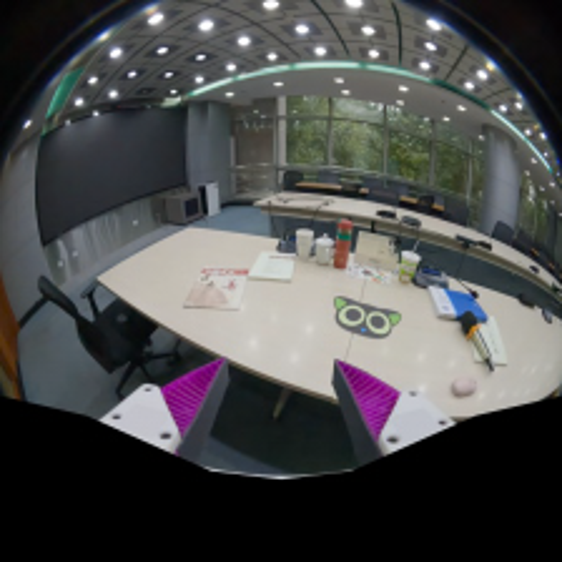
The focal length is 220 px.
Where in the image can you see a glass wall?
[377,139]

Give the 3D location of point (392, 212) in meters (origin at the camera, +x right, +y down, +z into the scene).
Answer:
(1.108, -0.680, 1.912)

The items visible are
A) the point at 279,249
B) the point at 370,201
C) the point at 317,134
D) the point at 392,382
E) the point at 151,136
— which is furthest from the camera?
the point at 317,134

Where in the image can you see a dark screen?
[106,171]

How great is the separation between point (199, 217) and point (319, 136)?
11.476 feet

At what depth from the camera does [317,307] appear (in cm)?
73.9

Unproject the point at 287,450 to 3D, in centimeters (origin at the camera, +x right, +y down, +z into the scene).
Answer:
(3.0, 86.0, 85.8)

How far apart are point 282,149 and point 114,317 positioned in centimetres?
537.0

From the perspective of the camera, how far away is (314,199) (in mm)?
2518

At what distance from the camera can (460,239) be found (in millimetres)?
1505

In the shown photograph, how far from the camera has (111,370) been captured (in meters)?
0.809

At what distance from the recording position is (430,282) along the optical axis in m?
0.834

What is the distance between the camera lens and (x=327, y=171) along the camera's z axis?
4.295 metres

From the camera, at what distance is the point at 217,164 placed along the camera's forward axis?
470.0 cm

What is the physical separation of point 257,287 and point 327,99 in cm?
553.4

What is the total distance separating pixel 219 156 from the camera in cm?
469.2

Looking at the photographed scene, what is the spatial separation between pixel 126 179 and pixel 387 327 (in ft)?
14.638

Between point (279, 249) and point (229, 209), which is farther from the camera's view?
point (229, 209)

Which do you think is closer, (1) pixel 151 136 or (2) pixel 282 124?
(1) pixel 151 136
